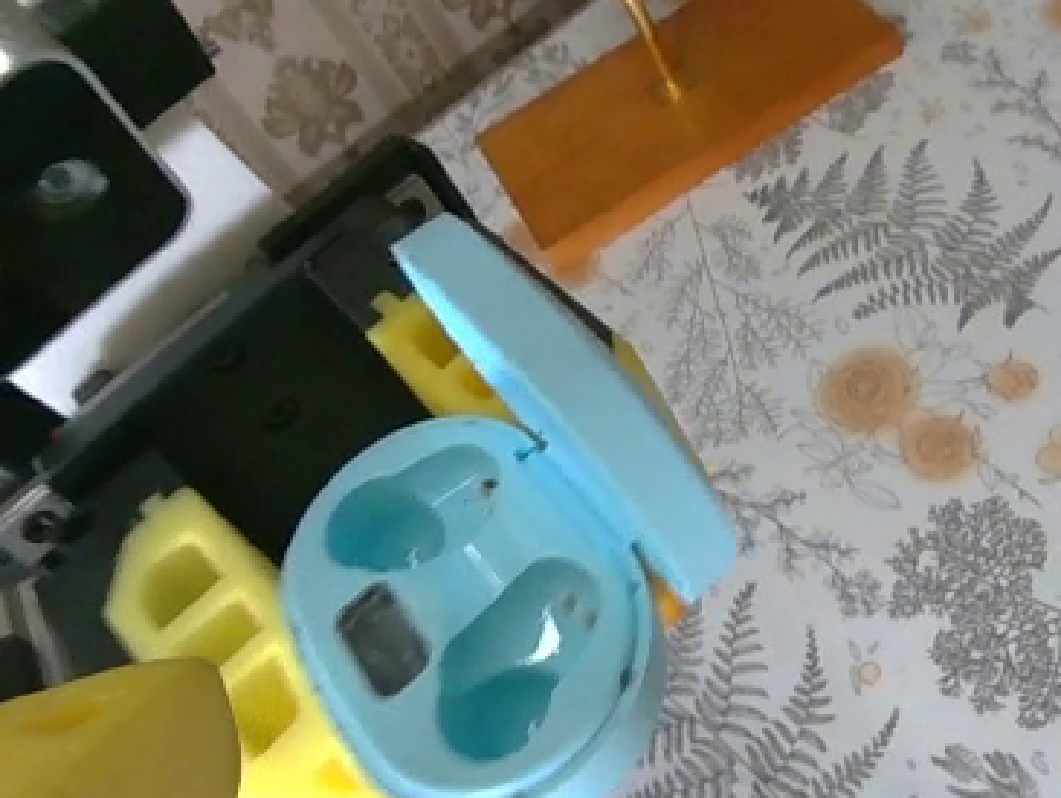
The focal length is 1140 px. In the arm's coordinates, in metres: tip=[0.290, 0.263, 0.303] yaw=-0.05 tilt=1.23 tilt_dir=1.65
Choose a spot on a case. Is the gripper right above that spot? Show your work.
Case: at (465, 657)
Where the gripper would land: below the image
Error right in the image ~ -0.037 m
Error up in the image ~ 0.022 m
Image right, in the arm's axes = (cos(yaw), sin(yaw)) = (cos(-0.05), sin(-0.05)) = (0.999, -0.050)
Image up, in the arm's axes = (-sin(yaw), cos(yaw)) = (0.050, 0.999)
Move = error right * image right + error up * image up = -0.037 * (0.999, -0.050) + 0.022 * (0.050, 0.999) = (-0.036, 0.024) m
Target = tip + move = (0.290, 0.263) + (-0.036, 0.024) = (0.254, 0.287) m
Length of the move = sqrt((-0.036)**2 + 0.024**2) = 0.043 m
Lined up (within 0.02 m)? 0.043 >= 0.02, so no
